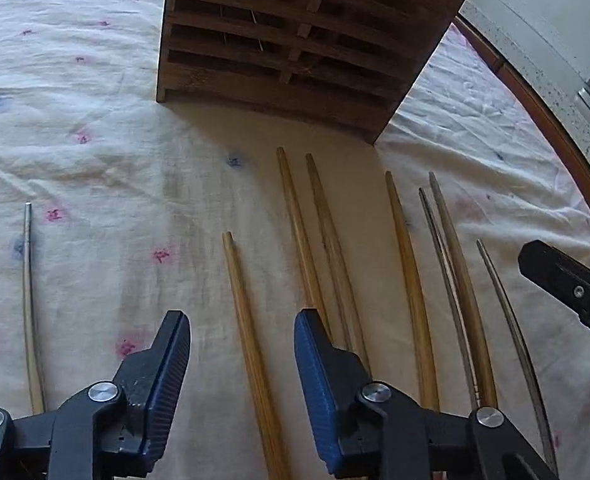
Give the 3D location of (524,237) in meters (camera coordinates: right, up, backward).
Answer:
(0.174, 0.000, -0.255)

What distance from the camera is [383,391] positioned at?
0.273 ft

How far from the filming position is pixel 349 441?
0.073 meters

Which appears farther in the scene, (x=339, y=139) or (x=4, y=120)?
(x=339, y=139)

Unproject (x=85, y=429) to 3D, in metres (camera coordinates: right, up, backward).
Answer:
(-0.040, -0.038, -0.062)

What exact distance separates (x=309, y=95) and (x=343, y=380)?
0.168 meters

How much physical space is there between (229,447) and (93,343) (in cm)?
6.1

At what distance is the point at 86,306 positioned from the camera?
128 mm

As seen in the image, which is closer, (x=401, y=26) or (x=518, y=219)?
(x=401, y=26)

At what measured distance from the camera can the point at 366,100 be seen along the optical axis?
21.8cm

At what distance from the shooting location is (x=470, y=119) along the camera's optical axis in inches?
12.77

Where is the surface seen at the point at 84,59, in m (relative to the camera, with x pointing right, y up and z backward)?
(-0.128, 0.113, -0.197)

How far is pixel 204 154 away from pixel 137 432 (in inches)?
5.78

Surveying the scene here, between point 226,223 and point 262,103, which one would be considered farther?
point 262,103

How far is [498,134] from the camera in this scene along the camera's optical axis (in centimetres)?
33.3

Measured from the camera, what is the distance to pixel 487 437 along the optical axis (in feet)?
0.221

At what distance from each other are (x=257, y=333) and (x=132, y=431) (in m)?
0.083

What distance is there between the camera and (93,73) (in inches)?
7.60

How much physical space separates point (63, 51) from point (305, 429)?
0.830 ft

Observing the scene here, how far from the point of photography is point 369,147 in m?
0.239

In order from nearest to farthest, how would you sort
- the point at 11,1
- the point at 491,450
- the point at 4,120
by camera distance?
1. the point at 491,450
2. the point at 4,120
3. the point at 11,1

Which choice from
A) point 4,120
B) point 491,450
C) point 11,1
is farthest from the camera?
point 11,1

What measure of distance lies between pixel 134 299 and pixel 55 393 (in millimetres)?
47
